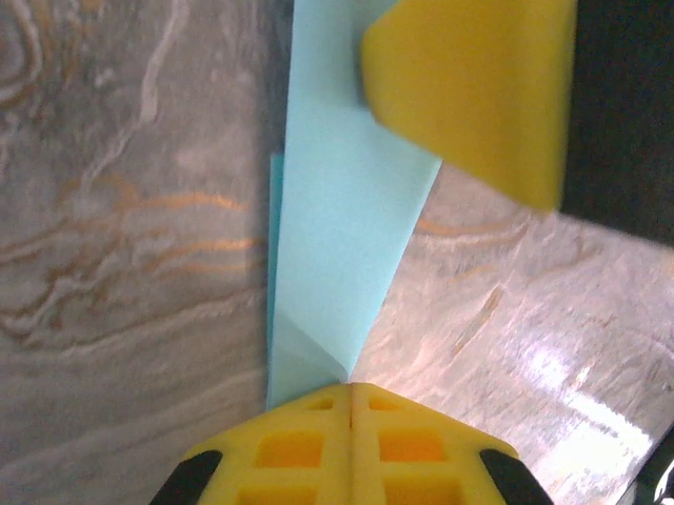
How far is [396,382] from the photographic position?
10.4 cm

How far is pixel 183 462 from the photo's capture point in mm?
61

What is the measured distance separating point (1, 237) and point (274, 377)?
49 mm

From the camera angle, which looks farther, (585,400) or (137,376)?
(585,400)

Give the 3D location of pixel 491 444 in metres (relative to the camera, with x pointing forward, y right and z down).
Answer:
(0.063, 0.023, 0.030)

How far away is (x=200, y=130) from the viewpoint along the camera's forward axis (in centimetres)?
6.3

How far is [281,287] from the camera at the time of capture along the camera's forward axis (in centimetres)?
7.7

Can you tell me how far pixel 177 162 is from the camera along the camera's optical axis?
62mm

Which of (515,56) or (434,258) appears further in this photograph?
(434,258)

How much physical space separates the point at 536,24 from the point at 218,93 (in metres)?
0.044

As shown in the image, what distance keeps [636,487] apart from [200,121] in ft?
1.141

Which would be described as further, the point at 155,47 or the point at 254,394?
the point at 254,394

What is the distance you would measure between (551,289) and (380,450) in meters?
0.095

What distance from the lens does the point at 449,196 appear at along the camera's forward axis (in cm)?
9.7

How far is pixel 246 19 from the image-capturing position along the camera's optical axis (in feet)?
0.204

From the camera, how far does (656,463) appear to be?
272 mm

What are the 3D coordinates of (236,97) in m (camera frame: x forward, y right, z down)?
(0.064, -0.017, -0.024)

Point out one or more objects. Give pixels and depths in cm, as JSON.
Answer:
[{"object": "folded teal paper", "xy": [337, 242], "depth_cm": 8.0}]
